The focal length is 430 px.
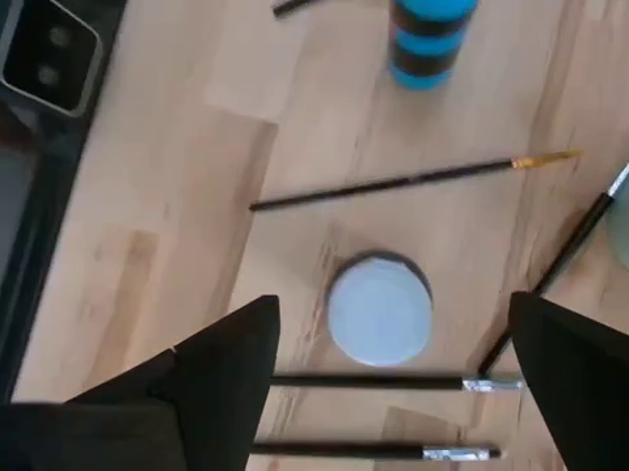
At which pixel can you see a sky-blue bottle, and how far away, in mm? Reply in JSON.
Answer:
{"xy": [429, 38], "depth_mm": 159}

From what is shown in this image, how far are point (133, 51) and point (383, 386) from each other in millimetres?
212

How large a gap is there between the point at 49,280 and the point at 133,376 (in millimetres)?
196

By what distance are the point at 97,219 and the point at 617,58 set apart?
0.895 feet

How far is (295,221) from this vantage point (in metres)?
0.214

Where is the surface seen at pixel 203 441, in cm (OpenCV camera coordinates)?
(-1.7, 3.2, 6.9)

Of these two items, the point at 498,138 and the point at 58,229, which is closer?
the point at 498,138

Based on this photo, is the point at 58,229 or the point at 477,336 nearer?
the point at 477,336

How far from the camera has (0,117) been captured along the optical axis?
24.0cm

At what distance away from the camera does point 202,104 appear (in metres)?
0.224

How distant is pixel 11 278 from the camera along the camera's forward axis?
0.772 feet

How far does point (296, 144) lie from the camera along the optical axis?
0.708ft

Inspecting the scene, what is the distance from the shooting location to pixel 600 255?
0.191m

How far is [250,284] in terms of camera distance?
216 millimetres

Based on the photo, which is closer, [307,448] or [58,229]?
[307,448]

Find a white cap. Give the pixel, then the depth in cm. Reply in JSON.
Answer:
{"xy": [380, 308], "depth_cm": 19.7}

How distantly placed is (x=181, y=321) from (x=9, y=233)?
0.331 ft

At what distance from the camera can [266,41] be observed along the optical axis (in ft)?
0.724

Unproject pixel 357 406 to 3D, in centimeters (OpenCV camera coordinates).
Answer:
(2.1, 8.3, 20.5)
